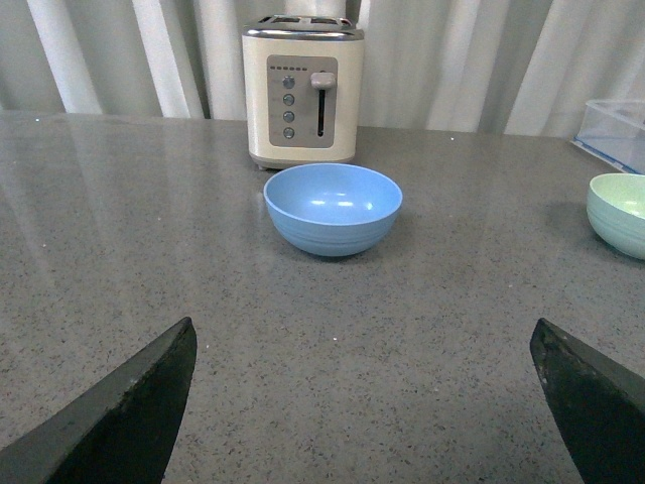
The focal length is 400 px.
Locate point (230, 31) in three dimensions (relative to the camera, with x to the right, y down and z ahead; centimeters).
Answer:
(-16.2, -38.1, 70.3)

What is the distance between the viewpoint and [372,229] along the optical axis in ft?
1.18

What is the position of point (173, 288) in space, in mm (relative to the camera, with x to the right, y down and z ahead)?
(-128, 35, 347)

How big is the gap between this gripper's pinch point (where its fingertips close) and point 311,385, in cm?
17.6

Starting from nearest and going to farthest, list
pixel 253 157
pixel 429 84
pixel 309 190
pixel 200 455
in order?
pixel 200 455 → pixel 309 190 → pixel 253 157 → pixel 429 84

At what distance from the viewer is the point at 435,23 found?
2.271 feet

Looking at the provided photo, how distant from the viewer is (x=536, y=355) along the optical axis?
98mm

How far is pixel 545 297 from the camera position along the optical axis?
352 mm

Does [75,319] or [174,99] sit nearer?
[75,319]

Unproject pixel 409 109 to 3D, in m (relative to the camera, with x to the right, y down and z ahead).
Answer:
(0.169, -0.268, 0.774)

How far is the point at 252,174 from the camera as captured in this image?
1.847 feet

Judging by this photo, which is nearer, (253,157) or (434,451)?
(434,451)

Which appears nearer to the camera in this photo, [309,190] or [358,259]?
[358,259]

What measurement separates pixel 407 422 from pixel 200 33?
73.8 cm

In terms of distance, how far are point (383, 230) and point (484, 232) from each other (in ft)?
0.49

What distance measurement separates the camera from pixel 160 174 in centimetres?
55.4

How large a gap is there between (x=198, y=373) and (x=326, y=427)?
9.4cm

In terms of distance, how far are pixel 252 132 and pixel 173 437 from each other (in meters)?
0.49

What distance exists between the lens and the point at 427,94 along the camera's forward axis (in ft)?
2.50

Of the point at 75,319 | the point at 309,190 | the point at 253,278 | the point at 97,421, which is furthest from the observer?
the point at 309,190

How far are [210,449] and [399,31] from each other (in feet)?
2.33

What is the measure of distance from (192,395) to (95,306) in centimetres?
13.3

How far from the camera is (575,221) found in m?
0.48

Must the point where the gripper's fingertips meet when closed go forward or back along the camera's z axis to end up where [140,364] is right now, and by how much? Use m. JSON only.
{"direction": "back", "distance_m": 0.022}

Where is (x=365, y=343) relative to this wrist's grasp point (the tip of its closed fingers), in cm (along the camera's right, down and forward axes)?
(2.3, 4.9, 19.8)

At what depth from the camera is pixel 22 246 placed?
1.298ft

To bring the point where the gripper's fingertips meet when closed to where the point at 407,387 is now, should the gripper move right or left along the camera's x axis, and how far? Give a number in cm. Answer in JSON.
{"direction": "right", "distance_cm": 4.7}
